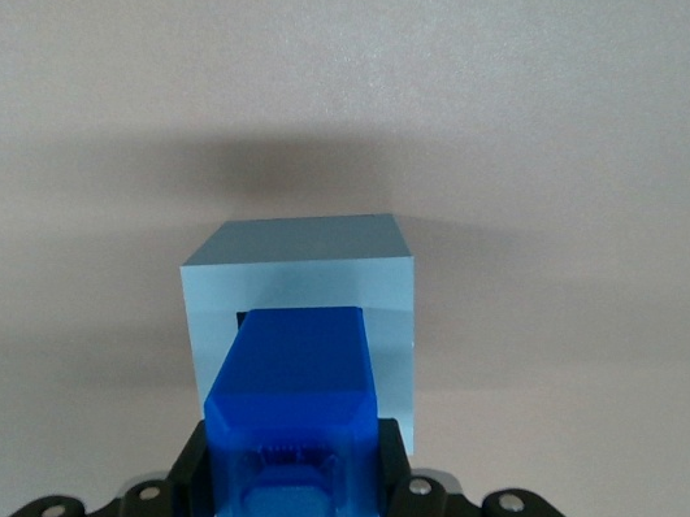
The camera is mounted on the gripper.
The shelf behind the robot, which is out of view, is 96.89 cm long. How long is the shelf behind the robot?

96.89 cm

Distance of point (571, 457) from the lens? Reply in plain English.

Roughly 0.312 m from the viewpoint.

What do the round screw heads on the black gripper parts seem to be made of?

Silvery metal

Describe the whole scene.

A light-blue, box-shaped object sits on a plain, pale greyish-beige surface, with soft shadows around it. A bright-blue gripper part with black pieces on both sides reaches in from the bottom edge and covers part of the box. Nothing else is on the visible surface.

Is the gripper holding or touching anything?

The gripper is right over a boxy object and hides part of it, but whether it is touching it can't be seen clearly.

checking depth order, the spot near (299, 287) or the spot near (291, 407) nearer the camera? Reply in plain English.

Should be the spot near (291, 407).

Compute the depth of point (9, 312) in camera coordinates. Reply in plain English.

Around 0.280 m.

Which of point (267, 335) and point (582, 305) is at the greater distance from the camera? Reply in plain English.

Looks like point (582, 305).

